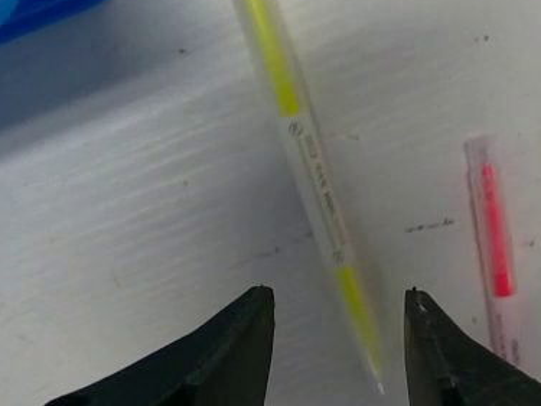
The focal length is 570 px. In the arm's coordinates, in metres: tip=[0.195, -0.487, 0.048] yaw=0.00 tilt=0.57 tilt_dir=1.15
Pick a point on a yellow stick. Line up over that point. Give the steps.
Yellow stick: pixel (303, 132)
Going straight down, the gripper lands at: (315, 257)
Error right in the image ≈ -0.003 m
Error up in the image ≈ 0.039 m
Image right, in the arm's axes = (cos(yaw), sin(yaw)) = (cos(0.00), sin(0.00)) = (1.000, 0.000)
Image up, in the arm's axes = (-sin(yaw), cos(yaw)) = (0.000, 1.000)
Move = error right × image right + error up × image up = -0.003 × (1.000, 0.000) + 0.039 × (0.000, 1.000) = (-0.003, 0.039) m
Goal = tip + move = (0.195, -0.487) + (-0.003, 0.039) = (0.192, -0.448) m
Distance to move = √((-0.003)² + 0.039²) = 0.039 m
Lined up before moving (within 0.02 m)? 0.039 ≥ 0.02, so no
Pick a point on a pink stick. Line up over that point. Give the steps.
Pink stick: pixel (495, 240)
Going straight down, the gripper lands at: (315, 257)
Error right in the image ≈ 0.059 m
Error up in the image ≈ 0.001 m
Image right, in the arm's axes = (cos(yaw), sin(yaw)) = (cos(0.00), sin(0.00)) = (1.000, 0.000)
Image up, in the arm's axes = (-sin(yaw), cos(yaw)) = (0.000, 1.000)
Move = error right × image right + error up × image up = 0.059 × (1.000, 0.000) + 0.001 × (0.000, 1.000) = (0.059, 0.001) m
Goal = tip + move = (0.195, -0.487) + (0.059, 0.001) = (0.254, -0.486) m
Distance to move = √(0.059² + 0.001²) = 0.059 m
Lined up before moving (within 0.02 m)? 0.059 ≥ 0.02, so no
